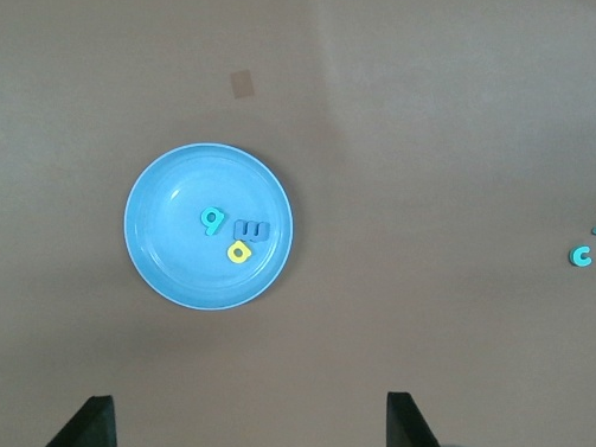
Query: how far is the blue plate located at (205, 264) in front of gripper along the direction its pointing
Result: about 39.9 centimetres
Query: What direction, left or right, puts the gripper in line with the blue plate?
Result: left
